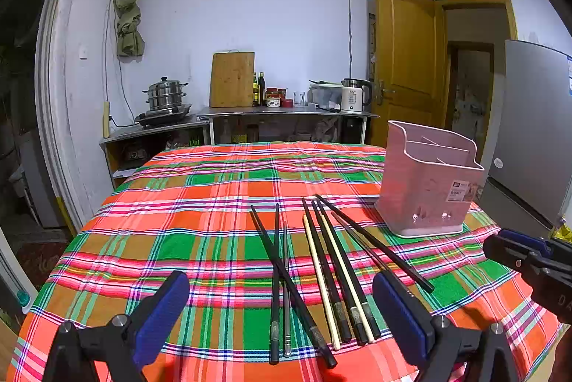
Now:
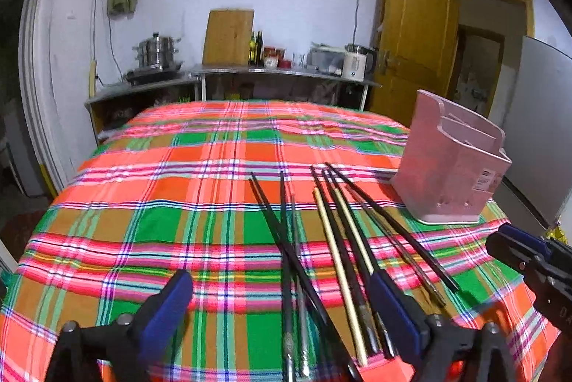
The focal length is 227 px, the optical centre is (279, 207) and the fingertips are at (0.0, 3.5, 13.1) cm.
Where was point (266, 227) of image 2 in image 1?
[262, 247]
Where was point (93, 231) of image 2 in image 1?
[122, 251]
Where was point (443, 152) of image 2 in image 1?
[412, 172]
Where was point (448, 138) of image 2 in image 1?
[412, 159]
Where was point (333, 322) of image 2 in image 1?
[312, 316]
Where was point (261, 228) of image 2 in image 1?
[258, 248]
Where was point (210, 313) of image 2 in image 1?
[215, 308]
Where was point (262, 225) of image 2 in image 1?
[259, 246]
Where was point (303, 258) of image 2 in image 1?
[290, 268]
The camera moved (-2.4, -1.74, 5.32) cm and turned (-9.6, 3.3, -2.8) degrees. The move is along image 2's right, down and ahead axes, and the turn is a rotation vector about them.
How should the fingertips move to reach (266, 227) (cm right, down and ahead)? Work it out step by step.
Same point in image 1: (262, 247)
Lens distortion: small
With the camera's turn undone = (262, 247) rotated by (9.6, -3.3, 2.8) degrees = (248, 208)
Parallax in y = 208 - 227 = -19 px
Pixels from centre = 208 - 207 = 1 px
Depth = (focal length * move down - pixels from centre * move ahead) / parallax = (227 * (-1.74) - 1 * 5.32) / (-19) = (-394.98 - 5.32) / (-19) = -400.3 / (-19) = 21.1 cm
Right of the camera = (x - centre x) * depth / focal length = (266 - 279) * 21.1 / 227 = -1.2 cm
Down from the camera = (y - centre y) * depth / focal length = (227 - 207) * 21.1 / 227 = 1.9 cm
Offset = (right, down, depth) - fingertips = (-1.2, 1.9, 21.1) - (0.0, 3.5, 13.1) = (-1.2, -1.6, 8.0) cm
If I closed now, would that point be between the fingertips? no
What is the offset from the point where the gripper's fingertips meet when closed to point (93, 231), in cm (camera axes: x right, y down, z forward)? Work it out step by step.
Same point in image 1: (122, 251)
Lens distortion: too large to triangulate
Estimated depth: about 17.7 cm
Right of the camera: about -19.3 cm
Down from the camera: about 2.5 cm
Offset = (right, down, depth) - fingertips = (-19.3, 2.5, 17.7) - (0.0, 3.5, 13.1) = (-19.3, -1.0, 4.6) cm
If I closed now, would that point be between the fingertips? no
